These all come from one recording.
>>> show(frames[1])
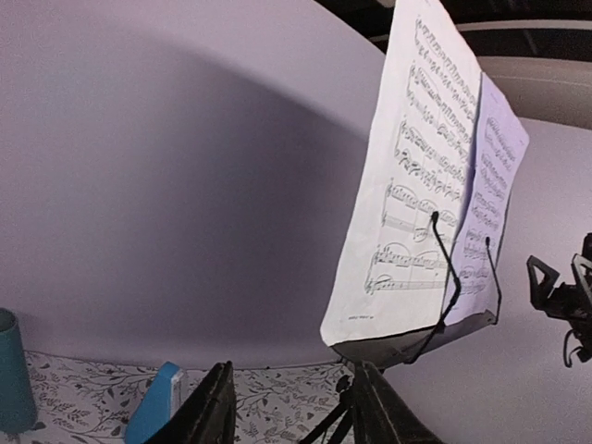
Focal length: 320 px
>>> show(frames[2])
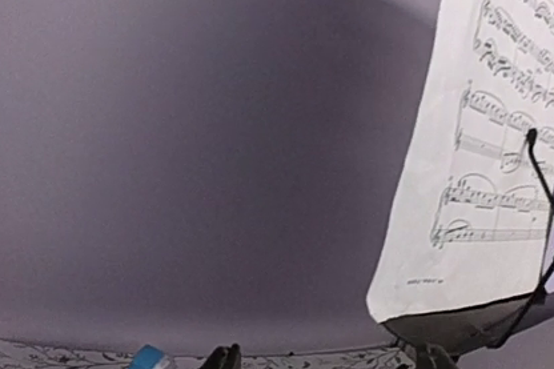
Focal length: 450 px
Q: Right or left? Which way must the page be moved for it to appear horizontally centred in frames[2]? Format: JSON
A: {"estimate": "left"}
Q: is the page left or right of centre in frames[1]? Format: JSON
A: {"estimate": "right"}
